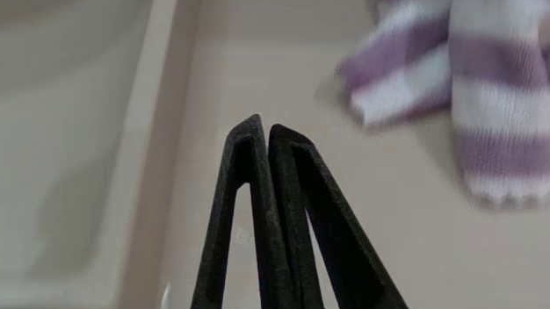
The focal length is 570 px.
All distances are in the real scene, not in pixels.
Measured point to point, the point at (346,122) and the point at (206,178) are 0.10 meters apart.
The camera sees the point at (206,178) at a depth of 0.33 meters.
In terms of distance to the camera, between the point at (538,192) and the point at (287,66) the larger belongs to the point at (287,66).
